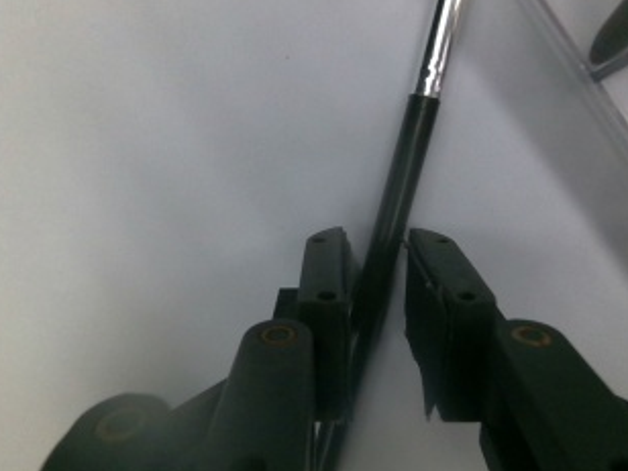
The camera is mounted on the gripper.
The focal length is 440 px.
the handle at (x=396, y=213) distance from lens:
0.104 meters.
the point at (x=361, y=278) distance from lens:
0.095 meters.
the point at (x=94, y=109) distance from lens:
0.116 meters.
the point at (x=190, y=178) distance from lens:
0.114 meters.
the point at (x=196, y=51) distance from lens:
0.111 meters.
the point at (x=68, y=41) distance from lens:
0.115 meters.
